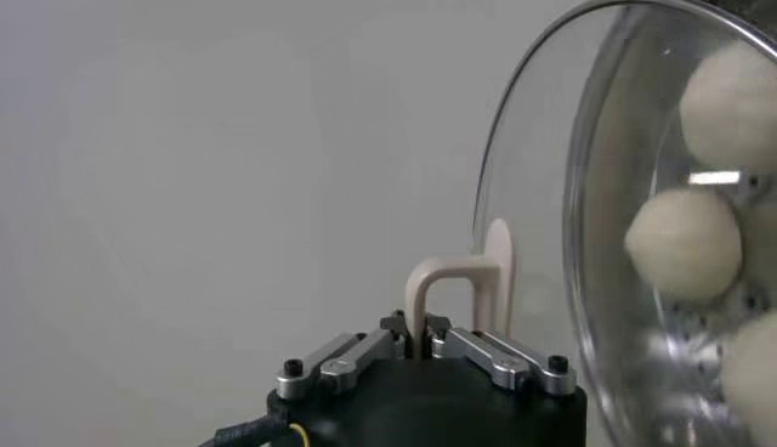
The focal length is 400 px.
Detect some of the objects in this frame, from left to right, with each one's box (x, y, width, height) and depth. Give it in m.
- white steamed bun: [625, 189, 117, 113], 0.253 m
- white steamed bun: [679, 41, 98, 133], 0.205 m

